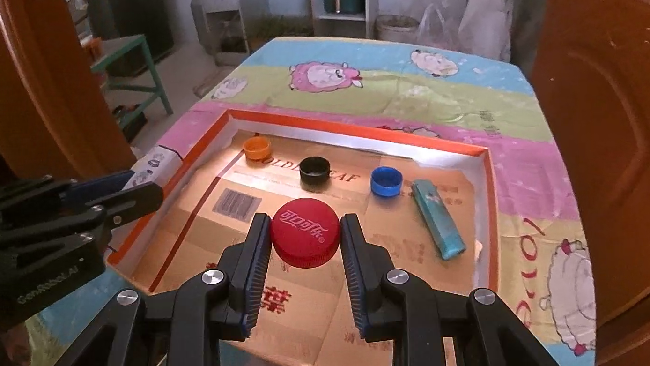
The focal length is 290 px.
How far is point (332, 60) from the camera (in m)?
0.498
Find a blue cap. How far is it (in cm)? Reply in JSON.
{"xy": [386, 181], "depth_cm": 26.4}
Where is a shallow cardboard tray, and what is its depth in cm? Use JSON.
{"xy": [491, 201], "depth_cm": 20.8}
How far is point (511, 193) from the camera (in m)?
0.242
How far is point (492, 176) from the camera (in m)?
0.221
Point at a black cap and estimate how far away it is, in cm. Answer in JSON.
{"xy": [314, 171], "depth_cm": 27.7}
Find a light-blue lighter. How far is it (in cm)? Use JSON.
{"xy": [438, 220], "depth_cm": 21.5}
